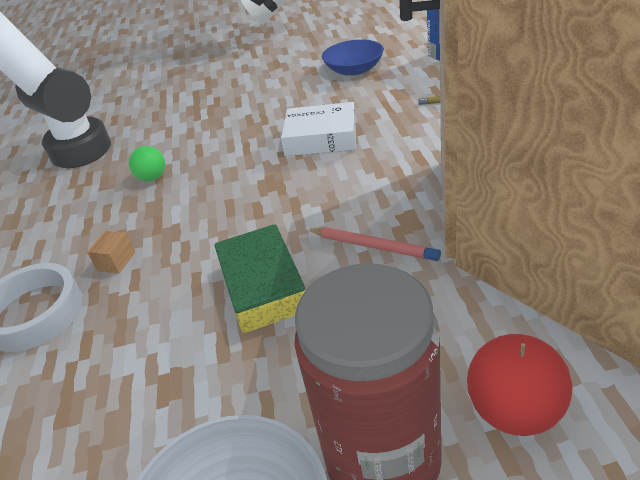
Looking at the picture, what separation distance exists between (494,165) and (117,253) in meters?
0.37

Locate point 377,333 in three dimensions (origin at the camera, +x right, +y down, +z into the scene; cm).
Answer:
(2.9, 4.6, 29.2)

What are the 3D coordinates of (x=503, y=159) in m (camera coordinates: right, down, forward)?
(0.133, -0.058, 0.425)

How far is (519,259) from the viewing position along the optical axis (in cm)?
46.7

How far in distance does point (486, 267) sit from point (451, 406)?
0.434ft

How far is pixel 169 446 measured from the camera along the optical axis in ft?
1.28

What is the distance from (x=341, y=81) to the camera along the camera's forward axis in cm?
85.6

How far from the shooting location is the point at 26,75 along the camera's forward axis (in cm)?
69.3

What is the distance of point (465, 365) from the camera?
0.45 meters

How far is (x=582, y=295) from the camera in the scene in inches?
17.15

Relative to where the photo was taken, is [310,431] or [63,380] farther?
[63,380]

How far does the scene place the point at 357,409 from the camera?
299 millimetres

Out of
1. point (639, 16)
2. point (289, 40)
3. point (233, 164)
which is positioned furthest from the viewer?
point (289, 40)

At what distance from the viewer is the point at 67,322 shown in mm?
546

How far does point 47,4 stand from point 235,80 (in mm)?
764

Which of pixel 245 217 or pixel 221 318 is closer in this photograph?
pixel 221 318

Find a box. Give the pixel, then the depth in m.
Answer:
(319, 129), 0.705 m

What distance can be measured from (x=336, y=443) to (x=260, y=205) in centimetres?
36.1
